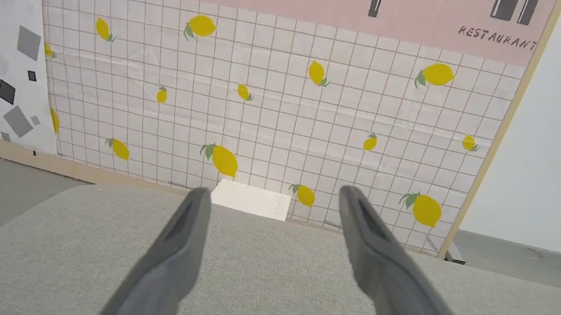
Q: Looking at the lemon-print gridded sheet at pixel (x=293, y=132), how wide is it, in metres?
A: 0.470m, roughly.
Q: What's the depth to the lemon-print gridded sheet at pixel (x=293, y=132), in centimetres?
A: 91.4cm or so.
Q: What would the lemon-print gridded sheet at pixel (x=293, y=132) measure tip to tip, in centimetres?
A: Probably 126.5cm.
